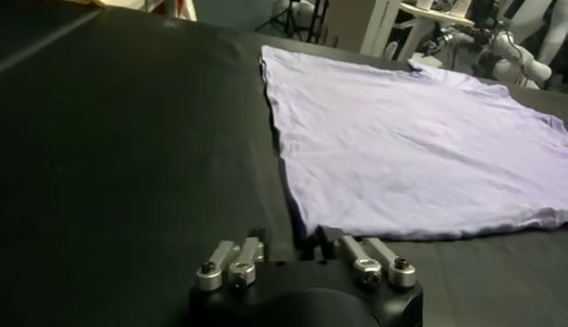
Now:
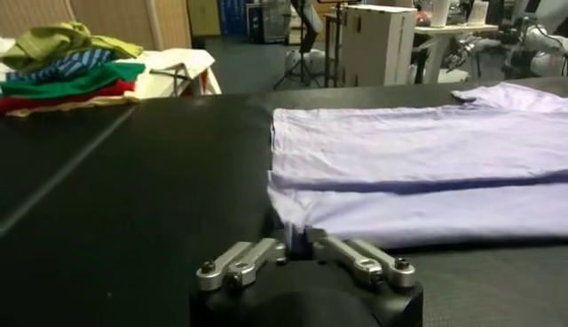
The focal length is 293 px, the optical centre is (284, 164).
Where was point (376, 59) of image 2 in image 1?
[358, 26]
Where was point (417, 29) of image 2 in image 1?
[402, 6]
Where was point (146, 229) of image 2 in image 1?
[99, 126]
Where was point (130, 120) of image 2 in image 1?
[92, 23]
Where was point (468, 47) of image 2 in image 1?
[446, 37]
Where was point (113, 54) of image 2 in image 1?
out of view
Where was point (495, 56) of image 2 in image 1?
[472, 54]
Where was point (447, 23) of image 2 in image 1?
[432, 7]
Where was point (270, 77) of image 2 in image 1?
[253, 19]
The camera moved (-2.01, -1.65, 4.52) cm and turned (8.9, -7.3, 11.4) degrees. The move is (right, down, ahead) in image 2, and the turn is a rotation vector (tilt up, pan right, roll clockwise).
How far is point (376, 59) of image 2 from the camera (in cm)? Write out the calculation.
In image 1: (358, 26)
Lens distortion: small
With the camera's turn undone = (358, 26) rotated by (-8.9, 7.3, -11.4) degrees = (369, 59)
Disparity in x = 369 − 376 = -7 px, too small to triangulate
Depth by eye ≈ 134.1 cm
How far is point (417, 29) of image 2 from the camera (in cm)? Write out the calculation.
In image 1: (402, 6)
Lens distortion: small
With the camera's turn undone = (402, 6) rotated by (-8.9, 7.3, -11.4) degrees = (408, 31)
Disparity in x = 408 − 417 = -9 px, too small to triangulate
Depth by eye ≈ 125.8 cm
